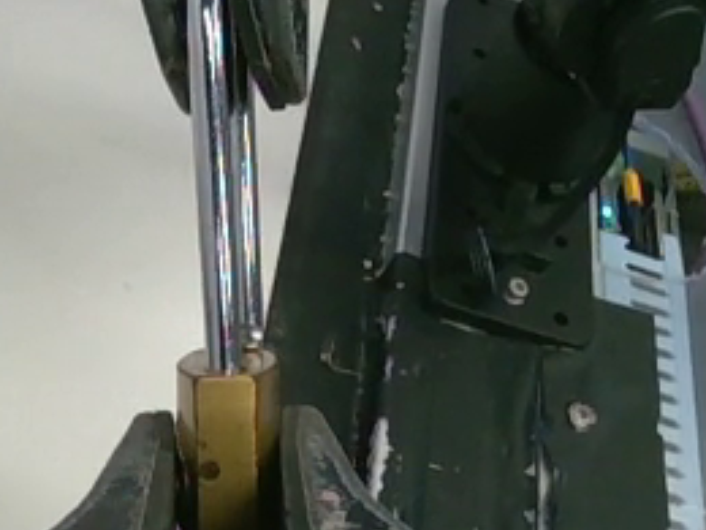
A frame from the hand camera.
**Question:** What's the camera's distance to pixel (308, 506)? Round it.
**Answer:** It's 10 centimetres away.

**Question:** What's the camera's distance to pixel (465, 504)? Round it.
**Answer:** It's 37 centimetres away.

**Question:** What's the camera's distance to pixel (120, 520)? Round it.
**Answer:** It's 10 centimetres away.

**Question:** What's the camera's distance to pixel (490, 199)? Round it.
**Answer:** It's 44 centimetres away.

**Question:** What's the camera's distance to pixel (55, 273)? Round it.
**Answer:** It's 37 centimetres away.

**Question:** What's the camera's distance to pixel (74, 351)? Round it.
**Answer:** It's 35 centimetres away.

